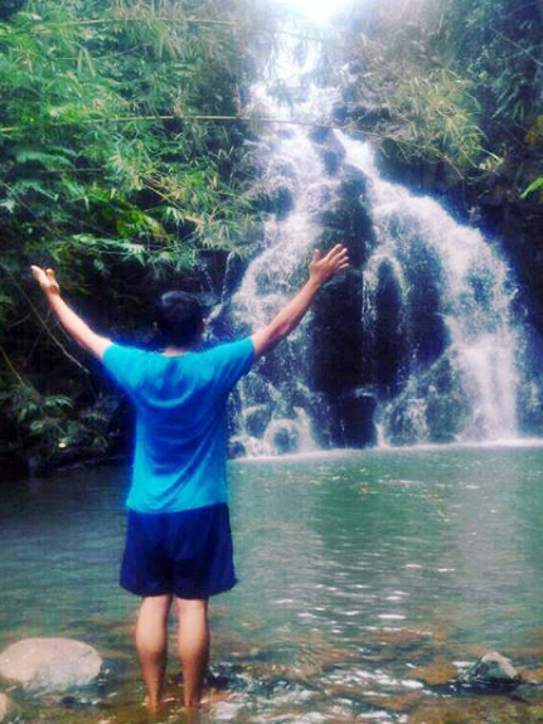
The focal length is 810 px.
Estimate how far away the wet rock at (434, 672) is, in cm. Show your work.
Edges: (413, 677), (450, 662)
Physical span ~ 17.3 cm
Apparent span = sqrt((450 - 413)**2 + (677 - 662)**2) = 40 px
Distance = focal length * physical span / apparent span = 810 * 17.3 / 40 = 350.3 cm
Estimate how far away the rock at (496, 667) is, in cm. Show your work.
Edges: (471, 674), (520, 674)
Physical span ~ 19.9 cm
Apparent span = 520 - 471 = 49 px
Distance = focal length * physical span / apparent span = 810 * 19.9 / 49 = 329.0 cm
